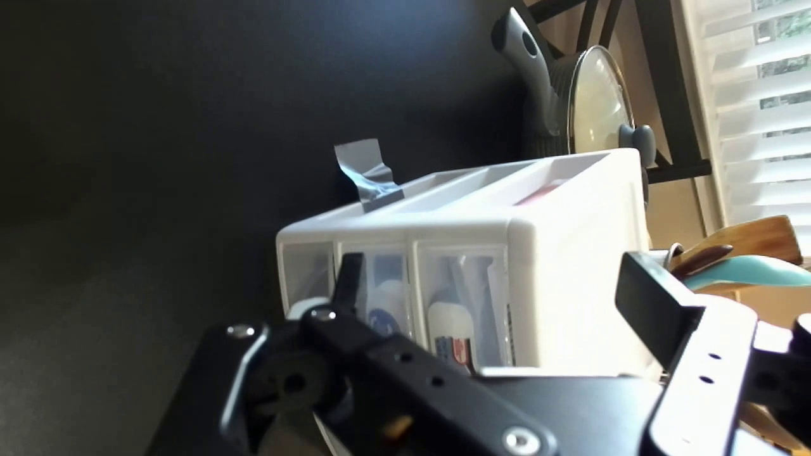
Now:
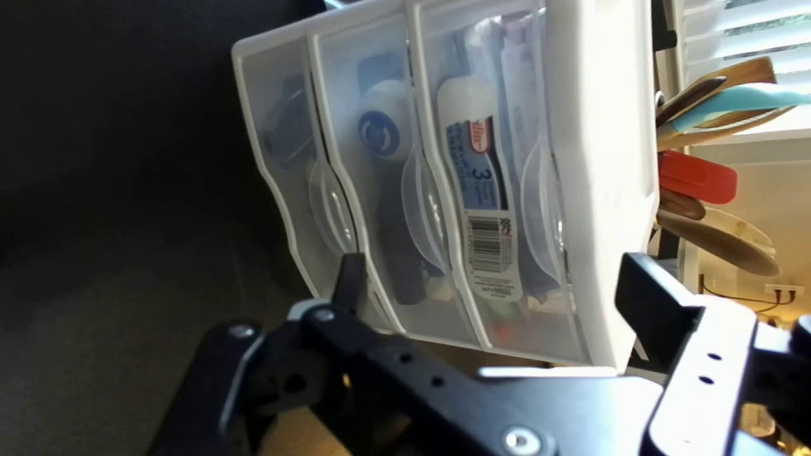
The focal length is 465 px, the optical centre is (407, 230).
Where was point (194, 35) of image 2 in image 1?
[248, 228]
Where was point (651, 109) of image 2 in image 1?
hidden
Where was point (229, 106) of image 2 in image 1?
[268, 281]
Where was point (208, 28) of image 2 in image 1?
[259, 220]
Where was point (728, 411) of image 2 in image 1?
on the gripper
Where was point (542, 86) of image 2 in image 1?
[507, 324]
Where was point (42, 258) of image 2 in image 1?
[104, 425]
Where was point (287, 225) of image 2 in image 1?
hidden
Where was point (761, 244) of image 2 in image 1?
hidden
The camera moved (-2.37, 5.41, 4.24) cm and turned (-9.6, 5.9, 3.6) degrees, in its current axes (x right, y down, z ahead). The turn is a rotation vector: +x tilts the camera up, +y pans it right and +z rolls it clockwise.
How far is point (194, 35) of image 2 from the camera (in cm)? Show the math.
Same point in image 1: (248, 228)
Lens distortion: small
With the camera's turn undone = (248, 228) rotated by (9.6, -5.9, -3.6) degrees = (187, 160)
Parallax in y = 160 − 35 = 125 px
Pixels from centre = 160 − 230 = -70 px
Depth = (focal length × move down − pixels from centre × move ahead) ÷ parallax = (465 × 5.41 − (-70) × 4.24) ÷ 125 = (2515.65 − (-296.8)) ÷ 125 = 2812.45 ÷ 125 = 22.5 cm
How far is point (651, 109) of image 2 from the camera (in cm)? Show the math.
Same point in image 1: hidden, so can't triangulate
Depth ≈ 30.6 cm
